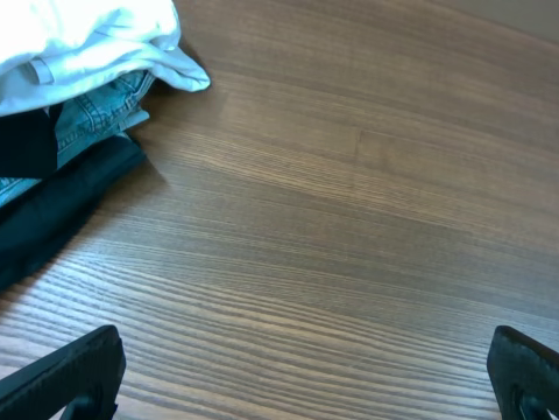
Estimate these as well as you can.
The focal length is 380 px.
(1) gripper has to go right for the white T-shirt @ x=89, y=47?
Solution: no
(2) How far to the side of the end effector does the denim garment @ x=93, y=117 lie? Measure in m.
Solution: 0.188 metres left
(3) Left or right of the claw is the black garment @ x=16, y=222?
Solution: left
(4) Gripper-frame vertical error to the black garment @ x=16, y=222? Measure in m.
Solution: 0.069 metres down
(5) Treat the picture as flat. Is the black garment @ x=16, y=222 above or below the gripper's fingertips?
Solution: above
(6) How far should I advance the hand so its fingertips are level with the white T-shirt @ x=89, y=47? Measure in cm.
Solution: approximately 25.7 centimetres
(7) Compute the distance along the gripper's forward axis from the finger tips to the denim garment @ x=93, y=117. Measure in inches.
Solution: approximately 10.2 inches
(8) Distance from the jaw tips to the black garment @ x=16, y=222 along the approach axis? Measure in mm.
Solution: approximately 196 millimetres
